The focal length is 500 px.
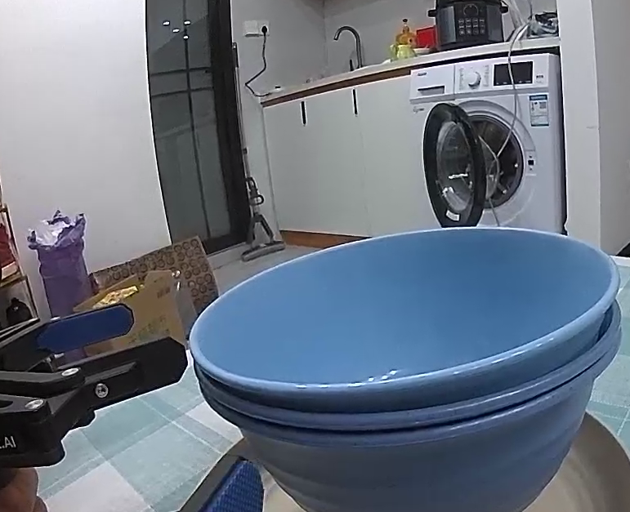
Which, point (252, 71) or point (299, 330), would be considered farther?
point (252, 71)

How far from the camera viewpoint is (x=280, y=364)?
228 mm

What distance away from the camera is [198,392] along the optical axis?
1.299 ft

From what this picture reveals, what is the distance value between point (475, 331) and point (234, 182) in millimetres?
2725

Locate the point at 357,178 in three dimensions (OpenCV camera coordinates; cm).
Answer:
(19.5, -37.4, 241.1)

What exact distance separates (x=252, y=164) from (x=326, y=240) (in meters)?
0.658

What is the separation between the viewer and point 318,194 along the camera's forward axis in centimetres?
268.8

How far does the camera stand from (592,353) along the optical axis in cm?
12.6

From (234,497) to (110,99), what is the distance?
192.5 cm

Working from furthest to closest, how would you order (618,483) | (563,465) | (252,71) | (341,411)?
(252,71), (563,465), (618,483), (341,411)

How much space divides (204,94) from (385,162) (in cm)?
117.5

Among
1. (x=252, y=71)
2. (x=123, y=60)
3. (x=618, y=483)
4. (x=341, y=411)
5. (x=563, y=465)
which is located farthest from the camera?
(x=252, y=71)

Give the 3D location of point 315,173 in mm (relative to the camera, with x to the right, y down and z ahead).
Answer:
(-12, -435, 2654)

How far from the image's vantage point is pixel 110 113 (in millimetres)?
1743

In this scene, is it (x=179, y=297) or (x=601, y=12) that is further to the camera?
(x=179, y=297)

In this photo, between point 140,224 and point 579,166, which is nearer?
point 579,166

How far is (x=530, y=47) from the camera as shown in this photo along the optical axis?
4.995 ft

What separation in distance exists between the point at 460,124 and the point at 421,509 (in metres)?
1.559

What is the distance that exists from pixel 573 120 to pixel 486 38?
20.69 inches

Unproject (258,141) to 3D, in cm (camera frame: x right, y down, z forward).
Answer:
(-35.5, -66.7, 290.4)

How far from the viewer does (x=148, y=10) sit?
239.5 cm

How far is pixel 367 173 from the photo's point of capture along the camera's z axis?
234.9cm

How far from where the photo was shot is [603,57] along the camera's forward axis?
4.556 ft
